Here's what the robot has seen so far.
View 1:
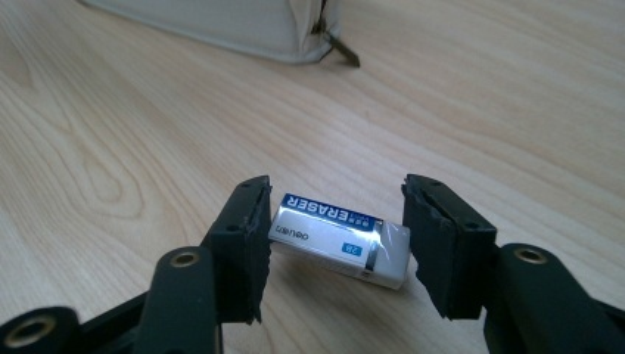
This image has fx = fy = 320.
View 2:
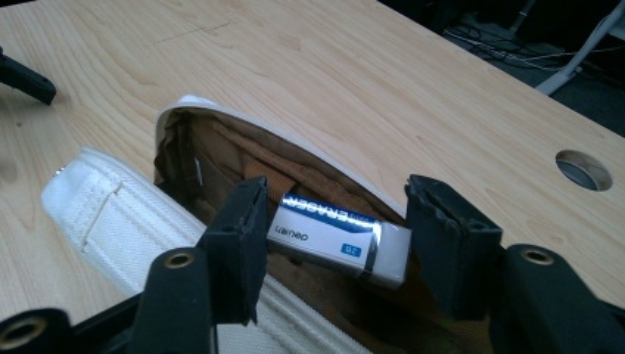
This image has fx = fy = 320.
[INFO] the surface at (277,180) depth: 15 cm.
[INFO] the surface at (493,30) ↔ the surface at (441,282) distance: 217 cm.
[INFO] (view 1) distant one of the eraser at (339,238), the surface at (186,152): The surface at (186,152).
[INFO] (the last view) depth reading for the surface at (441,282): 7 cm.
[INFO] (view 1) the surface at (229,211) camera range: 8 cm.
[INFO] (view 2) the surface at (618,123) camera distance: 143 cm.
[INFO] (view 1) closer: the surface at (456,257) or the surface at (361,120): The surface at (456,257).
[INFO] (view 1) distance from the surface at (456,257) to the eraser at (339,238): 3 cm.
